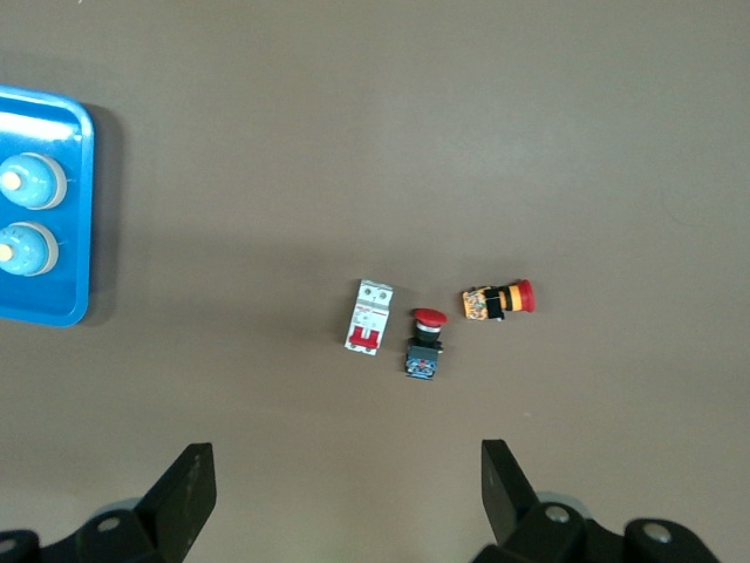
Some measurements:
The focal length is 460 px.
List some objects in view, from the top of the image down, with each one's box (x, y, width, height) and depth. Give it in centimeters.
- blue plastic tray: [0, 84, 95, 243]; 51.8 cm
- blue bottle: [0, 152, 67, 58]; 49.6 cm
- blue bottle: [0, 223, 59, 54]; 51.3 cm
- white circuit breaker: [346, 279, 47, 76]; 48.2 cm

